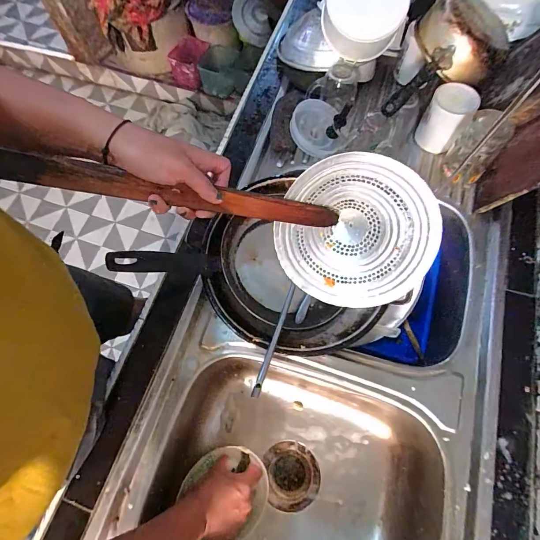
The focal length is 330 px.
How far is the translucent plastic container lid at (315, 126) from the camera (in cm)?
66.1
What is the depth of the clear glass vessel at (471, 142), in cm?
57.4
